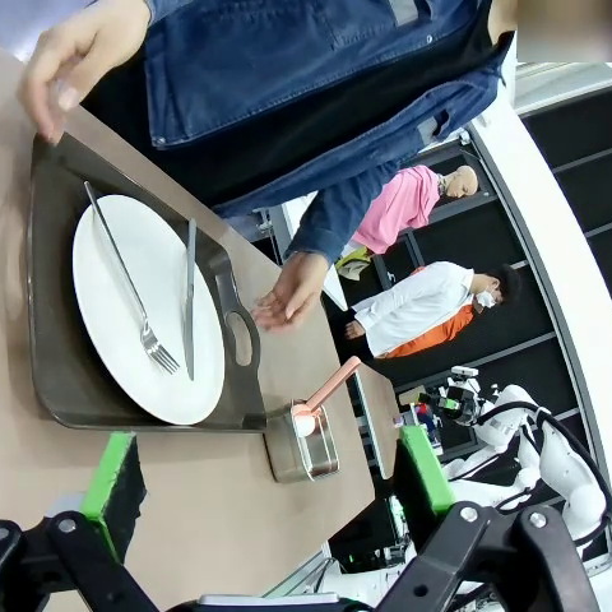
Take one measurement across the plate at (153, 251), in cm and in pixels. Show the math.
Physical size ≈ 24.8 cm
Edge pixels: (99, 199), (197, 422)
Apparent size = √((197 - 99)² + (422 - 199)²) = 244 px
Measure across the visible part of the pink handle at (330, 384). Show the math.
Physical size ≈ 11.3 cm
Edge pixels: (305, 410), (358, 358)
Apparent size = √((358 - 305)² + (410 - 358)²) = 74 px
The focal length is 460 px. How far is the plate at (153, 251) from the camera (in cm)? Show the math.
Distance = focal length × physical size / apparent size = 460 × 24.8 / 244 = 46.8 cm
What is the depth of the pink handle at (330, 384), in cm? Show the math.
Distance = focal length × physical size / apparent size = 460 × 11.3 / 74 = 70.2 cm
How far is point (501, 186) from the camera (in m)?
4.037
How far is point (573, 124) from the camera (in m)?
3.622
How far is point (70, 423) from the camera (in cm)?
31.4
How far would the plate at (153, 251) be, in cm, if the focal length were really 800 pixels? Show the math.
Distance = focal length × physical size / apparent size = 800 × 24.8 / 244 = 81.3 cm
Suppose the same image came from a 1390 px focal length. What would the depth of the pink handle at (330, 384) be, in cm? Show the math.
Distance = focal length × physical size / apparent size = 1390 × 11.3 / 74 = 212.3 cm
